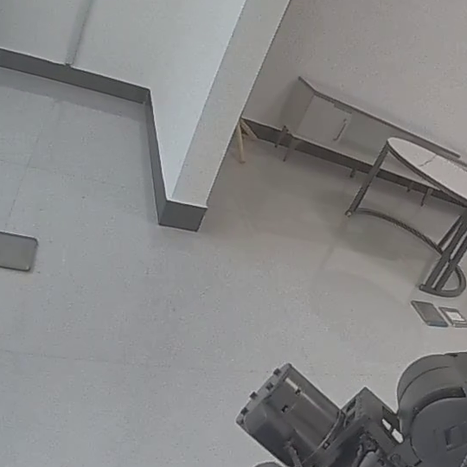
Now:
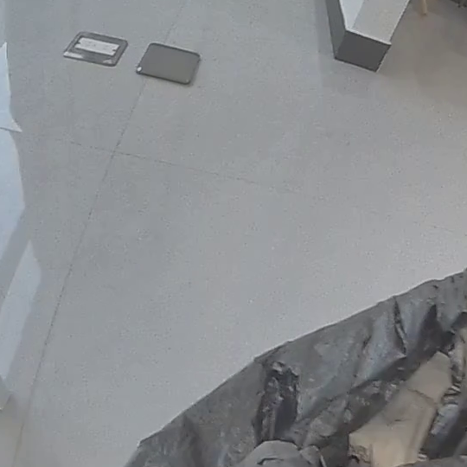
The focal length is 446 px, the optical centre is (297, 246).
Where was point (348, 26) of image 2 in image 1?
[169, 194]
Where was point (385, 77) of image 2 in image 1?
[206, 234]
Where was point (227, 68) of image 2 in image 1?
[63, 249]
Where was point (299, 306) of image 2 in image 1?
[143, 464]
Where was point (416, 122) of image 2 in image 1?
[234, 274]
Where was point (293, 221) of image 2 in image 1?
[130, 390]
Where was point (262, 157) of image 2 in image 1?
[98, 334]
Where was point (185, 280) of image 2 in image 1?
[44, 457]
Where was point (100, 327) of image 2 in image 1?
out of view
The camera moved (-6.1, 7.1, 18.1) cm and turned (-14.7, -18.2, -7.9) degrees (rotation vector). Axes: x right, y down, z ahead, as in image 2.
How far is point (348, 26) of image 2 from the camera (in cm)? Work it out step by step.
In image 1: (169, 194)
Lens distortion: too large to triangulate
Depth ≈ 115.2 cm
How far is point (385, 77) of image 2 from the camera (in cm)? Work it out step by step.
In image 1: (206, 234)
Lens distortion: too large to triangulate
Depth ≈ 123.6 cm
